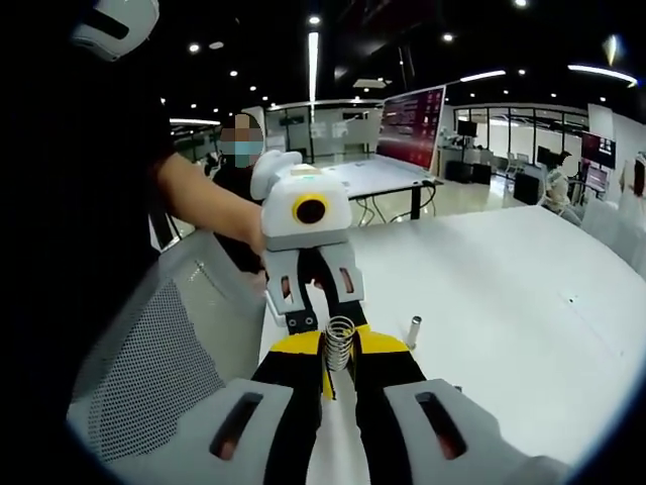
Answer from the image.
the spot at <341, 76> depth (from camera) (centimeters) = 395.0
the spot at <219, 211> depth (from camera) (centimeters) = 25.8
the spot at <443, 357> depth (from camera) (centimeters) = 22.5
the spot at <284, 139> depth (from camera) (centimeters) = 537.7
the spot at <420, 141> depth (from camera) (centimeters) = 48.2
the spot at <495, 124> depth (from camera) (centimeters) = 386.1
